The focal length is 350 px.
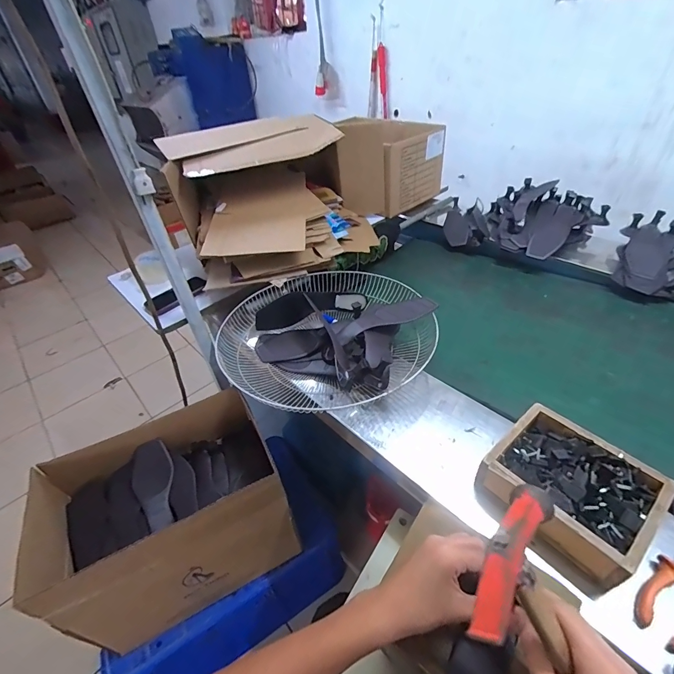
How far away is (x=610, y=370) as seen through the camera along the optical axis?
677 millimetres

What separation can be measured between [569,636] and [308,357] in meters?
0.54

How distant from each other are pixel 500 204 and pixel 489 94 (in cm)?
101.3

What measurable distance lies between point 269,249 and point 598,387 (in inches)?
30.34

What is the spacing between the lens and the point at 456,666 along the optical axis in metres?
0.35

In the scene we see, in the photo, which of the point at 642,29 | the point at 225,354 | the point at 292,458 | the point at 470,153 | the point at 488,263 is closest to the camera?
the point at 225,354

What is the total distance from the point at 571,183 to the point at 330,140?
1.26 metres

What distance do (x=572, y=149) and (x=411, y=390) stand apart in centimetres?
160.2

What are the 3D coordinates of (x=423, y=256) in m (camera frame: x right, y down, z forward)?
(0.286, -0.267, 1.168)

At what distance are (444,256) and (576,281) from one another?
37.1 cm

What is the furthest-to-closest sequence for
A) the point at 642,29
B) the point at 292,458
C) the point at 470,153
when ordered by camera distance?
the point at 470,153, the point at 642,29, the point at 292,458

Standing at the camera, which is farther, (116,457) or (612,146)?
(612,146)

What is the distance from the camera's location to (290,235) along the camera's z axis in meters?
0.89

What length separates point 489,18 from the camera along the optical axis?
1616mm

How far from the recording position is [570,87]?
1.53 metres

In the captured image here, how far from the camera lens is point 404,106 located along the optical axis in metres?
2.03

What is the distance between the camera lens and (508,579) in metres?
0.26

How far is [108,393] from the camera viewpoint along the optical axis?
187.8 cm

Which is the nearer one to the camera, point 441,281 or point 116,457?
point 116,457

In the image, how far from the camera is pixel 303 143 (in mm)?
1027

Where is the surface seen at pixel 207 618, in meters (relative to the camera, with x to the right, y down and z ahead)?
(-0.306, 0.663, 0.835)

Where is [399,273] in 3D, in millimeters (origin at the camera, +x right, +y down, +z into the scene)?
(185, -187, 1046)

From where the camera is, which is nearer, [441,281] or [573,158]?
[441,281]
